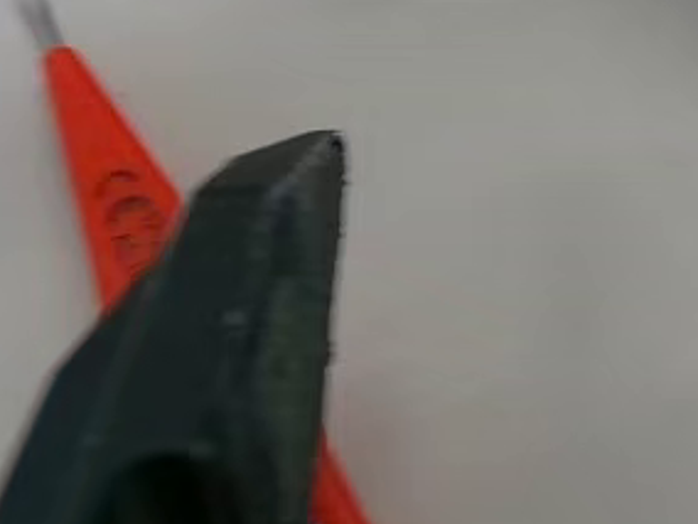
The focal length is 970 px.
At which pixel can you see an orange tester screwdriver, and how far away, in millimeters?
(124, 207), 152 millimeters

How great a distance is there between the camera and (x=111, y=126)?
0.525ft

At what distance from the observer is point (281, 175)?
0.080 meters

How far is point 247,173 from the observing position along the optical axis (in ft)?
0.271

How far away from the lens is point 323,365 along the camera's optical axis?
0.094m

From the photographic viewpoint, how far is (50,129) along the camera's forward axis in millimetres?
168

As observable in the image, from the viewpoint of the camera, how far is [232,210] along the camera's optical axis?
0.246 ft

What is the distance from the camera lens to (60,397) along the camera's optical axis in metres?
0.066

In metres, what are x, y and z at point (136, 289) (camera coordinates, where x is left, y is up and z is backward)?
(0.014, -0.002, -0.070)

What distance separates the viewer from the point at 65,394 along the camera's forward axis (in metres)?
0.066
